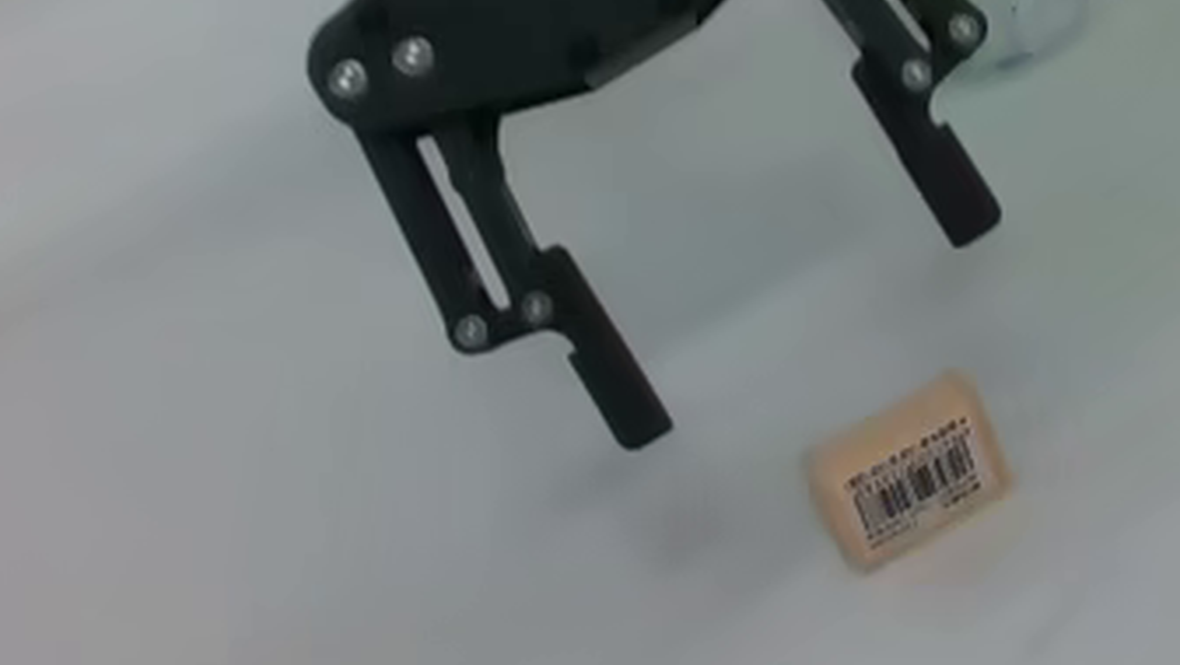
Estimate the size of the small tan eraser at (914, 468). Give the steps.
Physical size ≈ 3.3 cm
Opposite edges: (824, 519), (988, 427)
Size in pixels = sqrt((988 - 824)^2 + (519 - 427)^2) = 188 px
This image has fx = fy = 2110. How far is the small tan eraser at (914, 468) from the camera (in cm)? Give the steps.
Depth = focal length * physical size / size in pixels = 2110 * 3.3 / 188 = 37.0 cm
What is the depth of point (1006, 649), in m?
0.35
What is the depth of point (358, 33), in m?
0.32
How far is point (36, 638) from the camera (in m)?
0.42
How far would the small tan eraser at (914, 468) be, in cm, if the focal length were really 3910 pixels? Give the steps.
Depth = focal length * physical size / size in pixels = 3910 * 3.3 / 188 = 68.6 cm
